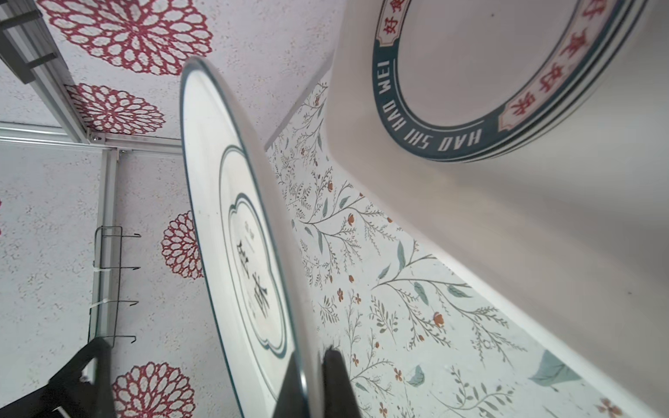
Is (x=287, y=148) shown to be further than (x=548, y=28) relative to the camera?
Yes

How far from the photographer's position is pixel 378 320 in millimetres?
346

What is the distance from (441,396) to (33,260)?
816 millimetres

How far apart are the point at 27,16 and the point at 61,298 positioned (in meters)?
0.599

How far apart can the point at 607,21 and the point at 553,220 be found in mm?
101

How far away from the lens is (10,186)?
588mm

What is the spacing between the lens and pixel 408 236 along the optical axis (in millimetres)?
307

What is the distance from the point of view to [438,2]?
221 millimetres

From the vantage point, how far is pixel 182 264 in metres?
0.736

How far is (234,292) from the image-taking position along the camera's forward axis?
183 mm

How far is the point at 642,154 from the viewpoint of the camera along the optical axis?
0.156 meters

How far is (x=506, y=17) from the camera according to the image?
174mm

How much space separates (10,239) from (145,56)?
497 mm

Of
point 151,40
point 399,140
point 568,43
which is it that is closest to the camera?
point 568,43

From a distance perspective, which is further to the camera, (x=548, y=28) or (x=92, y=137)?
(x=92, y=137)

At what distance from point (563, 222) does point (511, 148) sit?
0.052 metres

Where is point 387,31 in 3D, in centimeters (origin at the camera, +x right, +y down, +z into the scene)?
(4.7, -14.9, 26.3)

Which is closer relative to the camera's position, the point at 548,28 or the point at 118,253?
the point at 548,28

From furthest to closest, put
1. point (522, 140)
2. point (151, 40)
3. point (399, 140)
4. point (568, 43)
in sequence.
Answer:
point (151, 40) > point (399, 140) > point (522, 140) > point (568, 43)

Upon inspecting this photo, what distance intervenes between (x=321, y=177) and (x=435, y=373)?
11.87 inches

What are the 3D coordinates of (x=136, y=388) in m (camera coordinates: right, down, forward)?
(-0.459, 0.388, 0.649)

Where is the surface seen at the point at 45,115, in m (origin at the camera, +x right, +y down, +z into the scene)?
(-0.609, -0.183, 0.569)

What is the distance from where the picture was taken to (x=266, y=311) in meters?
0.148
